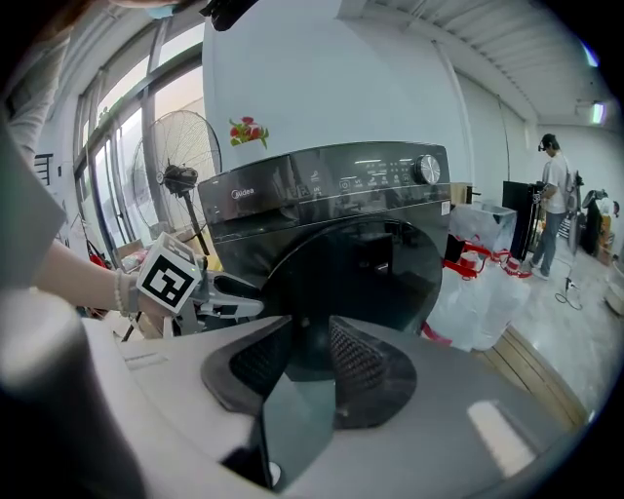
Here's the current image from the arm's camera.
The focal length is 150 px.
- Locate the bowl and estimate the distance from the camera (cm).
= no bowl in this image
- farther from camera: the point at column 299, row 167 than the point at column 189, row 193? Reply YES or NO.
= NO
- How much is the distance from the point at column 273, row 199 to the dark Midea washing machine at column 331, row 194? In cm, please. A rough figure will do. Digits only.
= 11
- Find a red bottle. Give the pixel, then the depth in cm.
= not visible
